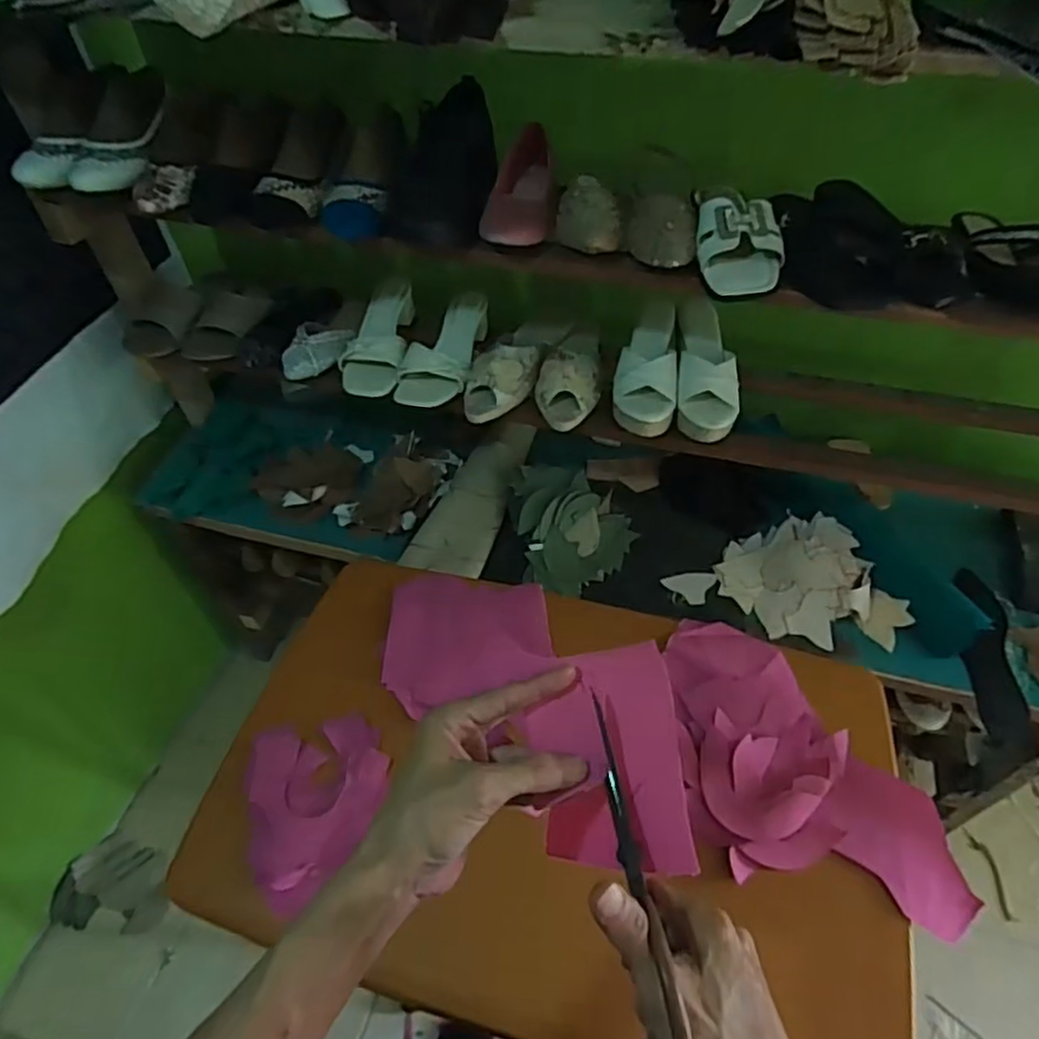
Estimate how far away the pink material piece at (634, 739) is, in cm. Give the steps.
Edges: (614, 648), (655, 874)
Real size across the line of sight ≈ 14.0 cm
Size in the image = √((655 - 614)² + (874 - 648)²) = 230 px
Focal length ≈ 690 px
Distance = focal length × real size / size in the image = 690 × 14.0 / 230 = 42.0 cm
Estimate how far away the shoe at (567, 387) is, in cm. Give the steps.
Edges: (570, 332), (570, 431)
Real size across the line of sight ≈ 14.3 cm
Size in the image = 431 - 332 = 99 px
Distance = focal length × real size / size in the image = 690 × 14.3 / 99 = 99.7 cm
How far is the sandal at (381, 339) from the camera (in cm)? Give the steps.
Edges: (393, 280), (361, 397)
Real size across the line of sight ≈ 18.4 cm
Size in the image = √((393 - 361)² + (397 - 280)²) = 121 px
Distance = focal length × real size / size in the image = 690 × 18.4 / 121 = 104.9 cm
